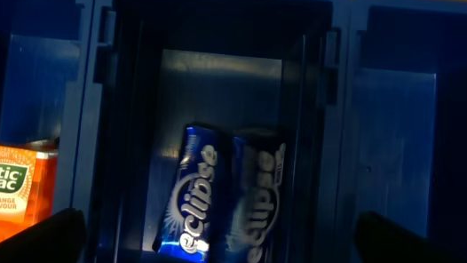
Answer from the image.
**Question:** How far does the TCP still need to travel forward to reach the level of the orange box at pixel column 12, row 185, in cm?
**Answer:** 4 cm

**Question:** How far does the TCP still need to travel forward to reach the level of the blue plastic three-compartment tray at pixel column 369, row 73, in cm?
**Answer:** 11 cm

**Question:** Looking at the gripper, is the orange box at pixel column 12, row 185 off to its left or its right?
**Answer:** left

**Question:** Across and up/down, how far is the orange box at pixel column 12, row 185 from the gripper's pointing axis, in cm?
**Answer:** left 10 cm, then down 2 cm

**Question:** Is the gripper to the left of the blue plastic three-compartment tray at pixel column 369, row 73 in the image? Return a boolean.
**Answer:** true

